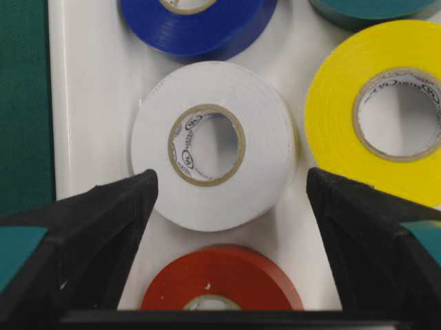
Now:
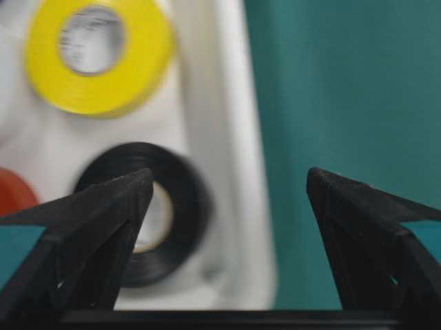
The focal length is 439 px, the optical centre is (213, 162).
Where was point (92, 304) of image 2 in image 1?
on the gripper
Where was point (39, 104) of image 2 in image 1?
[300, 176]
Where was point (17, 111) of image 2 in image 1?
[283, 188]
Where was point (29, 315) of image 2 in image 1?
on the gripper
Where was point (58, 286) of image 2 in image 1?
on the gripper
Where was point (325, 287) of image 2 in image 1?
out of view
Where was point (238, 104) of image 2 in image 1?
out of view
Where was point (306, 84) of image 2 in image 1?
out of view
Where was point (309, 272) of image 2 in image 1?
out of view
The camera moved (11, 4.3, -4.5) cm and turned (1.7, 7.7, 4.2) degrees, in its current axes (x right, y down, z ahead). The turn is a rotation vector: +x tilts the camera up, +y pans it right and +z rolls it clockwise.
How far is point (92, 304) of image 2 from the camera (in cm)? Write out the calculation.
Same point in image 1: it moves with the camera, so can't triangulate
Estimated depth ≈ 12.4 cm
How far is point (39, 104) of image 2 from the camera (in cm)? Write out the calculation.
Same point in image 1: (300, 176)
Lens distortion: small
With the camera's turn undone = (300, 176) rotated by (-1.7, -7.7, -4.2) degrees = (241, 185)
Parallax in x = 241 - 39 = 202 px
Pixels from centre = 241 - 213 = 28 px
Depth = (focal length × move right - pixels from centre × move ahead) / parallax = (439 × 11 - 28 × (-4.5)) / 202 = (4829 - (-126)) / 202 = 4955 / 202 = 24.5 cm
